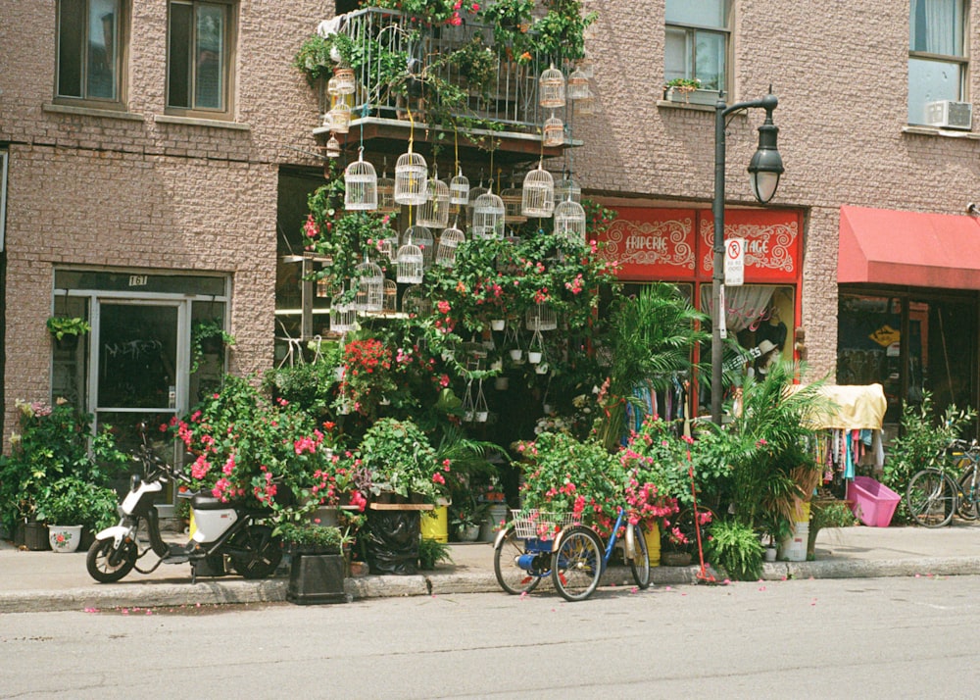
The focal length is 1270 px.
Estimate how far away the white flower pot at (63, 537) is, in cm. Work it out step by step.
Endpoints: (48, 539), (80, 539)
True size ~ 31.8 cm
Size in the image = 80 - 48 = 32 px
Distance from the camera = focal length * true size / size in the image = 1270 * 31.8 / 32 = 1262.1 cm
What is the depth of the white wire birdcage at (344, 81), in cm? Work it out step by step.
Endpoints: (344, 67), (344, 95)
True size ~ 30.4 cm
Size in the image = 95 - 67 = 28 px
Distance from the camera = focal length * true size / size in the image = 1270 * 30.4 / 28 = 1378.9 cm
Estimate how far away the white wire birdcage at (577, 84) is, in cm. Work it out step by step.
Endpoints: (578, 66), (578, 100)
True size ~ 40.1 cm
Size in the image = 100 - 66 = 34 px
Distance from the camera = focal length * true size / size in the image = 1270 * 40.1 / 34 = 1497.9 cm
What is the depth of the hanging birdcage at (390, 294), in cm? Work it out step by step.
Endpoints: (390, 279), (389, 313)
True size ~ 37.9 cm
Size in the image = sqrt((390 - 389)**2 + (313 - 279)**2) = 34 px
Distance from the camera = focal length * true size / size in the image = 1270 * 37.9 / 34 = 1415.7 cm
